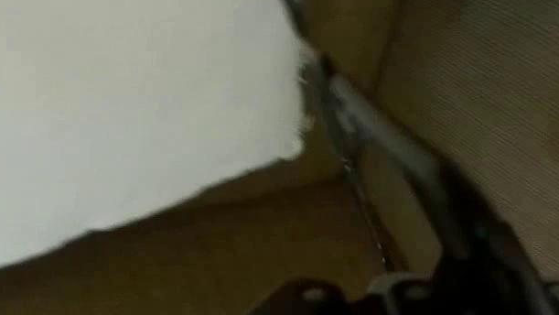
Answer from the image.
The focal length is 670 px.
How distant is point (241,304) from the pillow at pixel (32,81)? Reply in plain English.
In the real scene, the pillow at pixel (32,81) and point (241,304) are separated by 37.3 centimetres, point to point.
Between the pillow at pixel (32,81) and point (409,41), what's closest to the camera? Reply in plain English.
Between the pillow at pixel (32,81) and point (409,41), the one more in the foreground is the pillow at pixel (32,81).
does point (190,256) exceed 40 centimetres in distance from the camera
Yes
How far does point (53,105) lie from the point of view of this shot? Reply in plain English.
The depth of point (53,105) is 38.0 centimetres.
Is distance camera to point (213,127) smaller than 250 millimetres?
No
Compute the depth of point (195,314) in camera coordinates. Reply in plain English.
Point (195,314) sits 66.0 centimetres from the camera.
